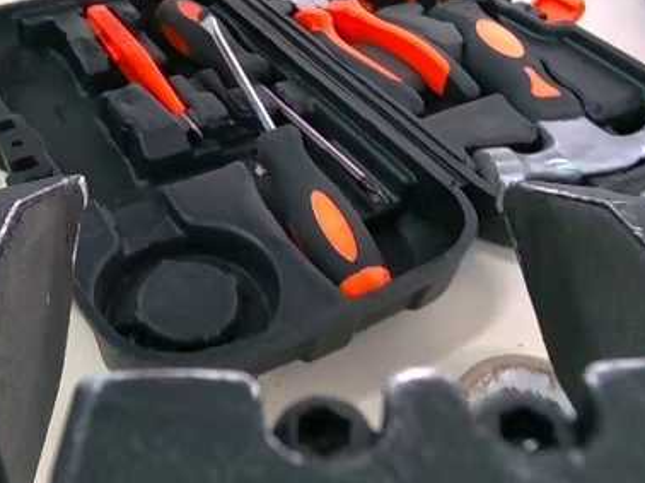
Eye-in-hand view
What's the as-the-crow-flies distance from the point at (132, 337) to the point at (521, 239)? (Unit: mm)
136 millimeters
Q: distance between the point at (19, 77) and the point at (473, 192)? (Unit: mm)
214 millimeters
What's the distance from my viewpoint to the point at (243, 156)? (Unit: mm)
276 millimeters
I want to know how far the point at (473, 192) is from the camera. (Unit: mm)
256 millimeters
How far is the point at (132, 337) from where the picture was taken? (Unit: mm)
203 millimeters
